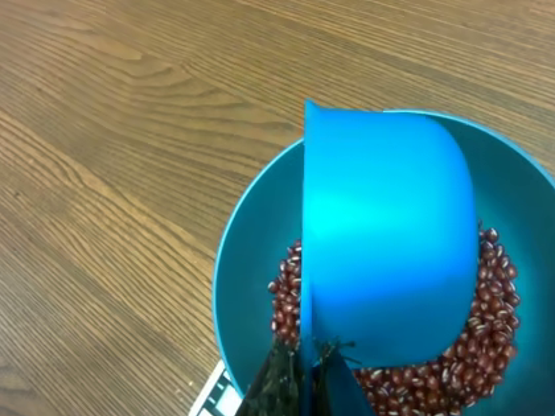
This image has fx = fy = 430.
A straight line from the surface at [192, 408] to the small blue scoop seen at [386, 226] would be 9.3 inches long.
A straight line from the surface at [406, 81] to the surface at [463, 53] would be 1.9 inches long.
A straight line from the surface at [350, 188] to the surface at [102, 373] would be 11.7 inches long.
A straight line from the surface at [488, 296] to the surface at [19, 299] would be 14.4 inches long.
The small blue scoop seen at [386, 226] is at a depth of 4.1 inches.
From the viewpoint of this photo, the surface at [488, 296] is 8.4 inches away.
From the viewpoint of this photo, the surface at [102, 373] is 12.9 inches away.
From where the picture was taken, the surface at [406, 81] is about 13.0 inches away.
